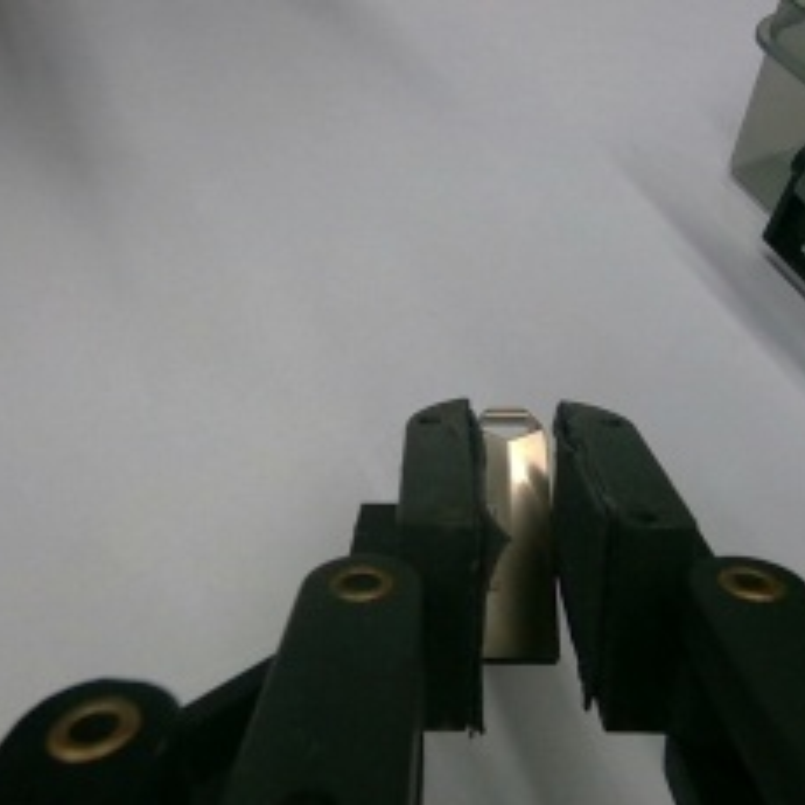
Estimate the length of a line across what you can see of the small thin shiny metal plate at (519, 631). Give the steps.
Actual size ~ 3.2 cm
Edge pixels: (517, 410), (521, 659)
Size in pixels = sqrt((521 - 517)**2 + (659 - 410)**2) = 249 px
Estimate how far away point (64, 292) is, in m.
0.159
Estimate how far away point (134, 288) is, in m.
0.159
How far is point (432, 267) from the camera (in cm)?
16.0
